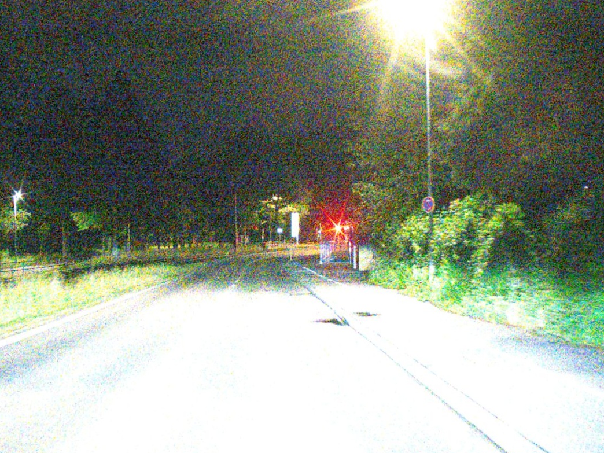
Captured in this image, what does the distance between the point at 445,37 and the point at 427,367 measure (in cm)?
756

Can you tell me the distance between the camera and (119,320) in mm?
20678

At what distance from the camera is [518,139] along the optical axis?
57.9ft

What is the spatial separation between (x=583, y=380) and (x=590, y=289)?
168 inches

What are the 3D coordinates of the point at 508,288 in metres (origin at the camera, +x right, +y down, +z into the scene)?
(4.43, 1.27, 20.06)

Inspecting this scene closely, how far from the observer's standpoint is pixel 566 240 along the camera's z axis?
14180 millimetres

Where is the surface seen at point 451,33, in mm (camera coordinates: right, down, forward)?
(2716, -3328, 17079)

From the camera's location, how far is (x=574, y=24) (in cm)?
1733

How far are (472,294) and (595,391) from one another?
12.5m

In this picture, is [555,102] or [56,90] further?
[56,90]

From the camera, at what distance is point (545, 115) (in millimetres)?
20568

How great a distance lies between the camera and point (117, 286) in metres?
32.1

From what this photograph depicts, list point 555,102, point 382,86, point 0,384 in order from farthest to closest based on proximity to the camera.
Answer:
point 382,86 → point 555,102 → point 0,384

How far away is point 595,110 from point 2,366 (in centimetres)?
981

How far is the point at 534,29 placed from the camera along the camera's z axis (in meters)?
17.4

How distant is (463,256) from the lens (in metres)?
22.9

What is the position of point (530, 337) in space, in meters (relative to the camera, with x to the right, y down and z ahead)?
(3.58, 1.64, 14.64)

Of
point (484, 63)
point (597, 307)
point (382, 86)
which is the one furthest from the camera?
point (382, 86)

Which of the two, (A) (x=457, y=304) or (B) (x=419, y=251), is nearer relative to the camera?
(A) (x=457, y=304)

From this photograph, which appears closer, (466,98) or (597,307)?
(597,307)

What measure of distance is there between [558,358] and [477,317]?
7.38 m

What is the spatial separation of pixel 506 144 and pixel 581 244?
4554mm

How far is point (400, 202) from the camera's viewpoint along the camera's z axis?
127 feet
